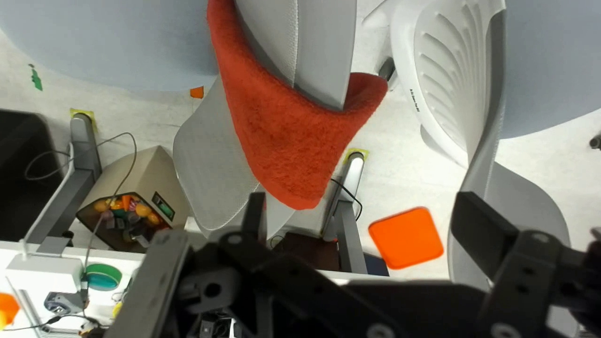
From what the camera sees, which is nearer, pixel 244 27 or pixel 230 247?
pixel 230 247

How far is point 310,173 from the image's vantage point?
0.306 metres

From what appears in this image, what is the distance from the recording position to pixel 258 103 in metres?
0.335

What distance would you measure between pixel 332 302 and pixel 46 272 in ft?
3.083

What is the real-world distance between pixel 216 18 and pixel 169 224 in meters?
1.081

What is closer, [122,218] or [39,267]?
[39,267]

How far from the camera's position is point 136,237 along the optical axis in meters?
1.371

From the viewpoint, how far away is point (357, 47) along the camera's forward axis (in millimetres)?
1179

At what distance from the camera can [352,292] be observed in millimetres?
81

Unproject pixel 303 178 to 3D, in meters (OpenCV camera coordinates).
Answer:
(0.003, 0.009, 0.309)

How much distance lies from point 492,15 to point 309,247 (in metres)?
1.438

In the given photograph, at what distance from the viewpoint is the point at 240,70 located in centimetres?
34.1

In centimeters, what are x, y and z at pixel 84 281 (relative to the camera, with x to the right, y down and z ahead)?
(-52.2, 27.4, 83.5)

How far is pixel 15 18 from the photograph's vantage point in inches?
25.51

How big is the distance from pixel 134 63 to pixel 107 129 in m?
0.763

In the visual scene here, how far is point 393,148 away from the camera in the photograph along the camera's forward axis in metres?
1.455

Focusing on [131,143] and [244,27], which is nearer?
[244,27]

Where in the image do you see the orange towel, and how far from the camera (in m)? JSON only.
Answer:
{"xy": [286, 136], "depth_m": 0.309}
